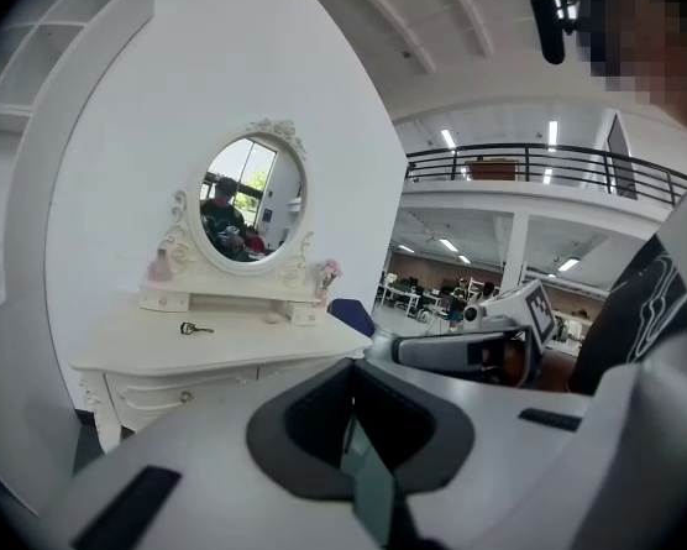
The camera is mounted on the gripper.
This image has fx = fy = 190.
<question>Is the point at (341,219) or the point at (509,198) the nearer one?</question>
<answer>The point at (341,219), I think.</answer>
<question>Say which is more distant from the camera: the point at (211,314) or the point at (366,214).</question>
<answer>My answer is the point at (366,214).</answer>
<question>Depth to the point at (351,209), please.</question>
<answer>Looks like 1141 millimetres.</answer>
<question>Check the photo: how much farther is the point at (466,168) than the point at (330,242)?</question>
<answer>1746 millimetres, approximately.</answer>
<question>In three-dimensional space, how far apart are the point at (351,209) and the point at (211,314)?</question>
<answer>Straight line: 945 millimetres.</answer>
